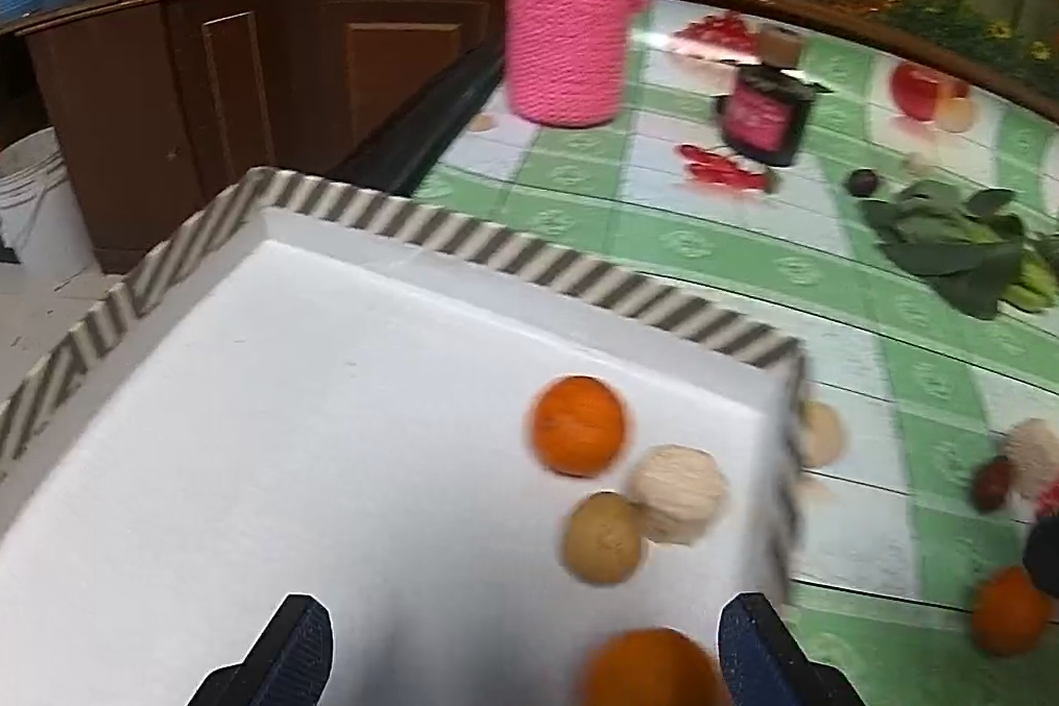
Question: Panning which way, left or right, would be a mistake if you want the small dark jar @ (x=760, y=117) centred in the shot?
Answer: left

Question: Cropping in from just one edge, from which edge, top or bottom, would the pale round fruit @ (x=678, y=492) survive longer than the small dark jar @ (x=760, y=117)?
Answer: top

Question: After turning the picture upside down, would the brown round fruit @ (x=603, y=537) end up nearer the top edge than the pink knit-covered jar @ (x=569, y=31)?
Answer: yes

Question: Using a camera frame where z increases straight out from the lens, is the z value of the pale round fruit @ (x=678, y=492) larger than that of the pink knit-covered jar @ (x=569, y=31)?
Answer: no

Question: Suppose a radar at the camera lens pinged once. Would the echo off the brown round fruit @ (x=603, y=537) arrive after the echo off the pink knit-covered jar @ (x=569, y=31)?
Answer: no

